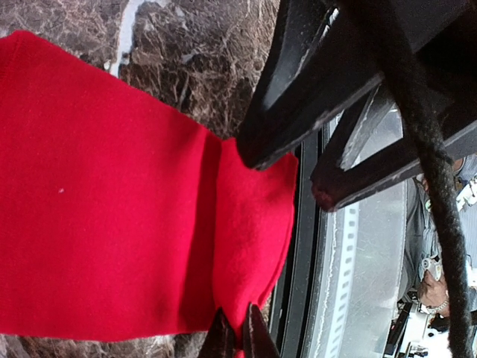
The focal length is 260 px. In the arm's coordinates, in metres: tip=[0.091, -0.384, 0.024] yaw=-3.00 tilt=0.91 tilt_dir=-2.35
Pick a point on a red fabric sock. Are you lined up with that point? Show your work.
Red fabric sock: pixel (139, 227)
Going straight down, the gripper lands at: (221, 307)
Offset right in the picture ≈ -0.034 m
Offset up in the picture ≈ 0.036 m
Picture right, in the arm's axes = (cos(yaw), sin(yaw)) = (cos(-3.00), sin(-3.00)) = (-0.990, -0.141)
Picture up, in the arm's axes = (-sin(yaw), cos(yaw)) = (0.141, -0.990)
Move = offset right * picture right + offset up * picture up = -0.034 * (-0.990, -0.141) + 0.036 * (0.141, -0.990) = (0.039, -0.031) m
Goal = tip + move = (0.091, -0.384) + (0.039, -0.031) = (0.130, -0.415) m
Length of the move = sqrt(0.039^2 + (-0.031)^2) = 0.050 m
Lined up (within 0.02 m)? 0.050 >= 0.02, so no
